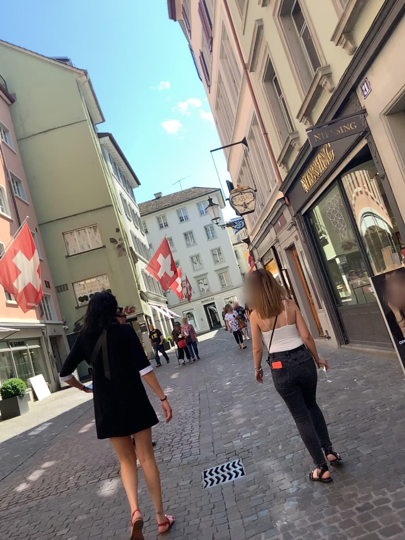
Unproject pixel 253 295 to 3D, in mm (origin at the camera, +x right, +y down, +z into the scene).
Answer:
(376, 202, 3393)

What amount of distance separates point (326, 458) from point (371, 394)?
182 centimetres

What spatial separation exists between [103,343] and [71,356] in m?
0.24

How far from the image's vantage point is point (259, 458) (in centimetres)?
398

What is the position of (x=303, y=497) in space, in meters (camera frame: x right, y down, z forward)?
(0.67, 1.52, 2.98)

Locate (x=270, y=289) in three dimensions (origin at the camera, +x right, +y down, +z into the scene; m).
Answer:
(0.50, 0.15, 3.36)

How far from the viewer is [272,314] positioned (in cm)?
334

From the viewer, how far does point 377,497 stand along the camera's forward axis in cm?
268

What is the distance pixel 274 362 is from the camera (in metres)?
3.21

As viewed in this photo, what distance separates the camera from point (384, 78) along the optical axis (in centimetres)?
454

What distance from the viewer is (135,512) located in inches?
118

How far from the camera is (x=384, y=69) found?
4.55 meters

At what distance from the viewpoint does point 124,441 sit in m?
3.09

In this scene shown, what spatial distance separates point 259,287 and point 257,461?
1.62 metres

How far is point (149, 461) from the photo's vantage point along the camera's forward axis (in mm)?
3152
